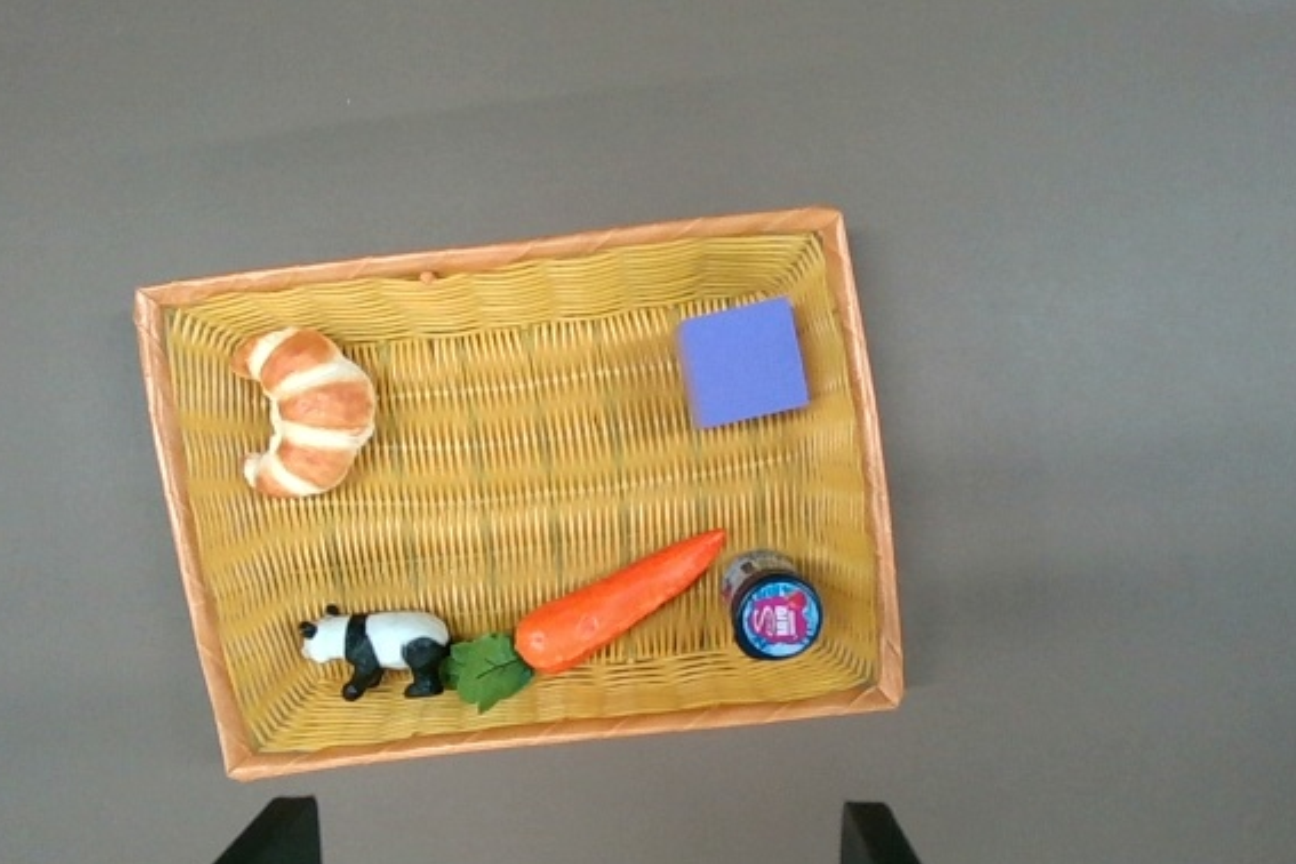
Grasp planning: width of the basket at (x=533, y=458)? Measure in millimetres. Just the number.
277
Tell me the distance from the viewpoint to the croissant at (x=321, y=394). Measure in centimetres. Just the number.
50
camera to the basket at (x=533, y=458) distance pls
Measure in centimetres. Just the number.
55
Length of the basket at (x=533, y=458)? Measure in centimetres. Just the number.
39
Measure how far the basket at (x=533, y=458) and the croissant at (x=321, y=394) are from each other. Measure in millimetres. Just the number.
129
